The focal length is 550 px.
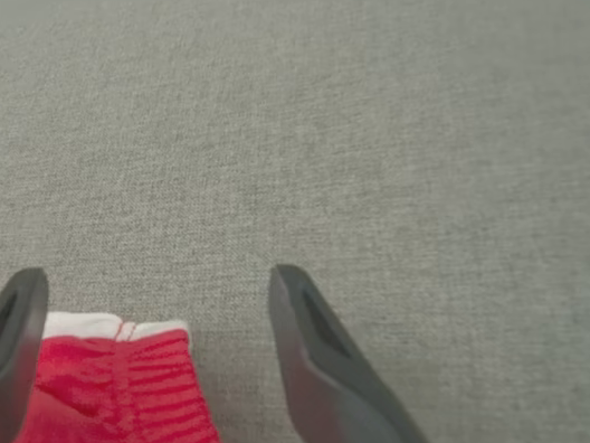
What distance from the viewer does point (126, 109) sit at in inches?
8.01

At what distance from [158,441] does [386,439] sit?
0.048 metres

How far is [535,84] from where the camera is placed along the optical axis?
0.567 feet

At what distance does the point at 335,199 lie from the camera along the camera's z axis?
6.47 inches

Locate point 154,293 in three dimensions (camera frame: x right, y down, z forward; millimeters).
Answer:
(-40, 21, 159)

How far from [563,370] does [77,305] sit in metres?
0.123

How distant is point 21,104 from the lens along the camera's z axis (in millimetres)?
222

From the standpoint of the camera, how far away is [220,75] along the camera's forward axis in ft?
0.664

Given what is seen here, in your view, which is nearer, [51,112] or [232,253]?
[232,253]

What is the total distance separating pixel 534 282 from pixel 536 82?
6.2cm

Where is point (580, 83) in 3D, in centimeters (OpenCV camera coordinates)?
(7.5, -3.8, 17.0)

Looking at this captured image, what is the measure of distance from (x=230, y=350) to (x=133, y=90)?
0.115m

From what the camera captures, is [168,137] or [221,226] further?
[168,137]

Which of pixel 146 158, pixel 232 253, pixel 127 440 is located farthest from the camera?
pixel 146 158

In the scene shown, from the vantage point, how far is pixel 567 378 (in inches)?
5.24

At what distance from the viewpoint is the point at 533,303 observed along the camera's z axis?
0.465 ft

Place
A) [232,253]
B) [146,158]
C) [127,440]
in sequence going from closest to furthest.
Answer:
1. [127,440]
2. [232,253]
3. [146,158]

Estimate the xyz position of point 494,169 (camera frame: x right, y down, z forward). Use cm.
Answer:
(5.0, -1.4, 16.1)

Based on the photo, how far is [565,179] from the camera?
15.5cm

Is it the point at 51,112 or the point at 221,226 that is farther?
the point at 51,112

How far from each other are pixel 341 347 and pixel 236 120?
0.113 m

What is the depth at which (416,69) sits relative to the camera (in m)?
0.184

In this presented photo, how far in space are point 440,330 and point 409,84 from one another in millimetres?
78
